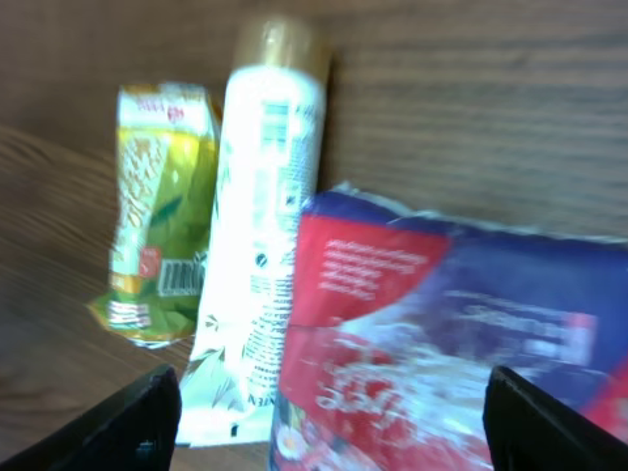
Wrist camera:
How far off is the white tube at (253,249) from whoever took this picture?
By my estimate, the white tube at (253,249) is 0.193 m from the camera.
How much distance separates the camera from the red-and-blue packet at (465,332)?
The camera sees the red-and-blue packet at (465,332) at a depth of 0.143 m.
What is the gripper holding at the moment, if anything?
The gripper doesn't appear to be holding anything, as its two black fingers are apart.
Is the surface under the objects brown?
Yes, the objects are lying on a brown, wood-grained surface.
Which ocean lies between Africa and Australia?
The Indian Ocean
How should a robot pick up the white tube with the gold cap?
Grip it gently across its body, since squeezing a soft tube too hard could push out what's inside.
